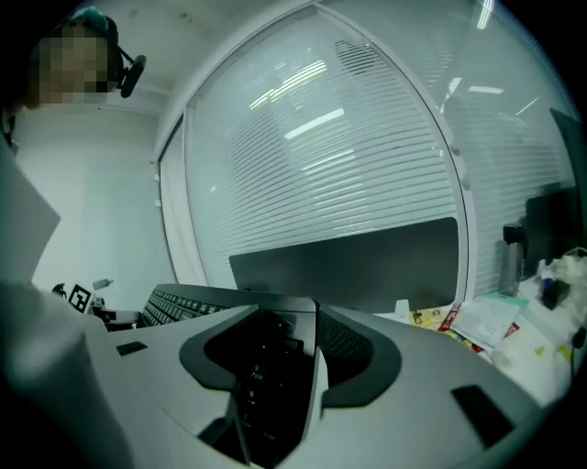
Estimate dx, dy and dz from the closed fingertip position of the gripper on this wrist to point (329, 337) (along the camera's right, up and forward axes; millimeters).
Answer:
(34, -18, -22)

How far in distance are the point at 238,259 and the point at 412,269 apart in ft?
1.967

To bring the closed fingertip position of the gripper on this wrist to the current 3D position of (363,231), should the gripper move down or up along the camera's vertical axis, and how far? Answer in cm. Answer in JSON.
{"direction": "up", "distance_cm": 7.0}

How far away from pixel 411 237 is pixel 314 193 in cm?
29.5

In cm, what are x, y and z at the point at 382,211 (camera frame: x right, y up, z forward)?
(24.4, 7.1, 33.4)

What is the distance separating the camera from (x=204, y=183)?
2.294 feet

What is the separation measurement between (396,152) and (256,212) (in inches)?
20.00

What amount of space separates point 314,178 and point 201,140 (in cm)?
82.6

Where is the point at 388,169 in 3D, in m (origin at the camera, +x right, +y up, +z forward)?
(0.261, 0.184, 0.307)

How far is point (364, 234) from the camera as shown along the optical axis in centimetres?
32.6

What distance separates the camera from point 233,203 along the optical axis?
595 millimetres

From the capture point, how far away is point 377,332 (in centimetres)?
5.7

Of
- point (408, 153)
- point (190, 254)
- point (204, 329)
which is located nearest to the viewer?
point (204, 329)

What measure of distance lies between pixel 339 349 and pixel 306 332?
0.093 ft

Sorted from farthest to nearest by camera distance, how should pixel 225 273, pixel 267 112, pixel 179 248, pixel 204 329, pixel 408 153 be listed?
pixel 179 248 → pixel 225 273 → pixel 267 112 → pixel 408 153 → pixel 204 329

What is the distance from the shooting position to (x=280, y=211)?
1.592 feet

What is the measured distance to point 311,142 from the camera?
394 mm

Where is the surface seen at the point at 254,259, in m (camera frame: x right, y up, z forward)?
(-0.143, -0.086, 0.521)

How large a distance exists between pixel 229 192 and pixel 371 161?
577mm

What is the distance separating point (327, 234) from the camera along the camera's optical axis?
418 millimetres

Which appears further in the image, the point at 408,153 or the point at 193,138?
the point at 193,138

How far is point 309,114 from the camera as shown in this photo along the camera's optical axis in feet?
1.244

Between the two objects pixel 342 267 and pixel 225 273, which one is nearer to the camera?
pixel 342 267

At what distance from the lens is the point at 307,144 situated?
40.2 centimetres

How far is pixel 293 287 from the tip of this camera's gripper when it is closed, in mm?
370

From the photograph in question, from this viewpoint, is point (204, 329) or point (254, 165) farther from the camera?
point (254, 165)

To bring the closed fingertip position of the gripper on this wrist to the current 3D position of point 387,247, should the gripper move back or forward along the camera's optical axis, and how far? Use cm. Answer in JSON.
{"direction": "forward", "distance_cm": 19.7}
